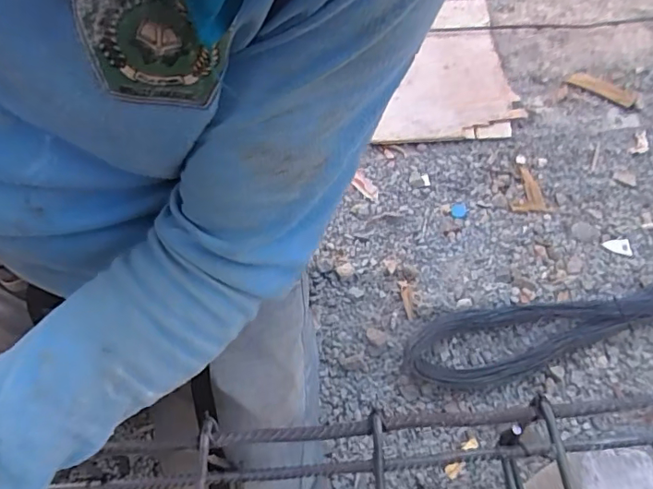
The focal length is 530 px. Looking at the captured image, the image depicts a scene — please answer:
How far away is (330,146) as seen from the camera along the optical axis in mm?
277

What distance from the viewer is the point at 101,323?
304mm

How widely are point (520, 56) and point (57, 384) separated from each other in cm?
108.9

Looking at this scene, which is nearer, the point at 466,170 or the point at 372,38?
the point at 372,38

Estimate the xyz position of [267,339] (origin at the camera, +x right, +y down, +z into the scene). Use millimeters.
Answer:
(-55, 89, 495)

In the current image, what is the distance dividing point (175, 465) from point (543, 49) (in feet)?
3.449

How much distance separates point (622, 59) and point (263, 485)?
104.9 cm

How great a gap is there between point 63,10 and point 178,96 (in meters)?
0.052

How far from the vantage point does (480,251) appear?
845 millimetres

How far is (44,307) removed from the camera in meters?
0.492

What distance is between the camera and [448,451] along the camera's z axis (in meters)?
0.668

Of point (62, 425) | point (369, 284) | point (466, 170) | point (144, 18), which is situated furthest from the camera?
point (466, 170)

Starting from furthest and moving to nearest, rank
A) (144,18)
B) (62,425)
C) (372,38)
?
(62,425), (372,38), (144,18)

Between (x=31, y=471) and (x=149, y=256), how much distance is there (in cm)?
13.1

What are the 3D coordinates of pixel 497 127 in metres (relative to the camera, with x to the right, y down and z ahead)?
(0.311, -0.213, 0.969)

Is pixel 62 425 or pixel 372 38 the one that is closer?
pixel 372 38

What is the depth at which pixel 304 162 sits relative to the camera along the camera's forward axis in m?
0.273

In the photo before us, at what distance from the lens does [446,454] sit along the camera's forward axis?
66.8cm

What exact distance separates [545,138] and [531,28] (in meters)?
0.360

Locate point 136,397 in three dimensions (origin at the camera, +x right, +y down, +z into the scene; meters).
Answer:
(-0.111, 0.089, 0.308)

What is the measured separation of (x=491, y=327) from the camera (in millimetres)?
756

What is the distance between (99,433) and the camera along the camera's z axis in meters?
0.304

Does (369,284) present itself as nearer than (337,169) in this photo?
No
